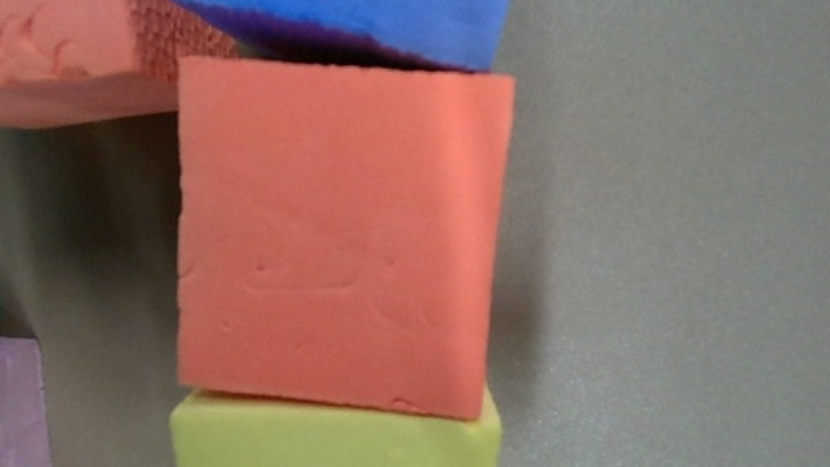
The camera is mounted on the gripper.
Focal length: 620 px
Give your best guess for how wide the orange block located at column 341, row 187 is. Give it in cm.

5.3 cm.

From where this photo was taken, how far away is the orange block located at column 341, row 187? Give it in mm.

101 mm.

